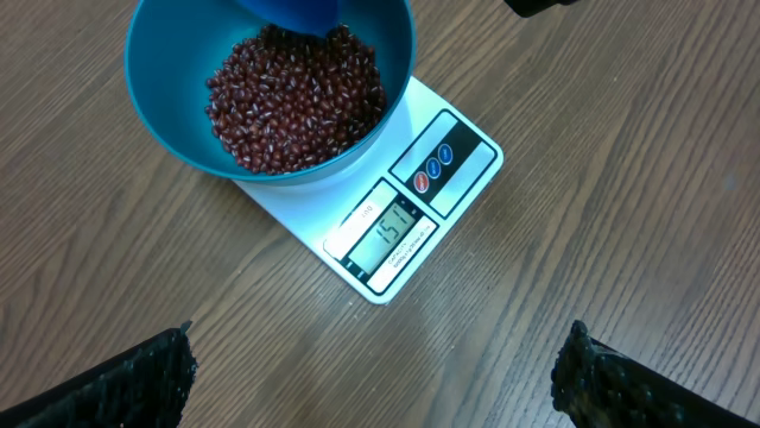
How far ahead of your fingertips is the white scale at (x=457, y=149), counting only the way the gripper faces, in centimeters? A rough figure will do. 21 centimeters along the approach axis.
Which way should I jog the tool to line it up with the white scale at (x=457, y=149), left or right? Looks like right.
